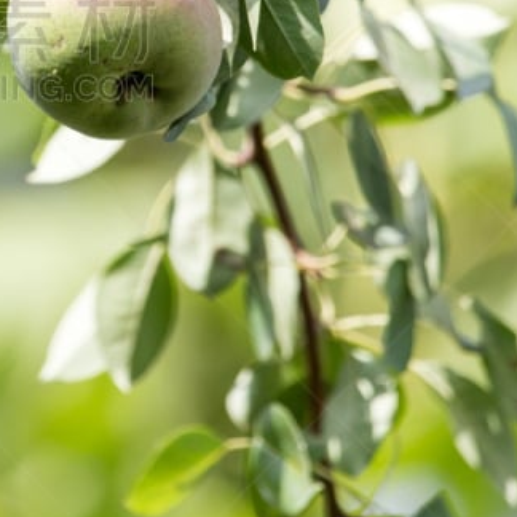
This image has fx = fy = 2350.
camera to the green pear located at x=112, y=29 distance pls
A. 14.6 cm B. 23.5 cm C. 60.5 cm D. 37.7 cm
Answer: C
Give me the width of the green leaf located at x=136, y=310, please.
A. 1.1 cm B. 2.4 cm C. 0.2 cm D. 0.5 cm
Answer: B
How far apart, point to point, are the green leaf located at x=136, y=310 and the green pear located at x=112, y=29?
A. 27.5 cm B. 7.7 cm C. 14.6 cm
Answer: C
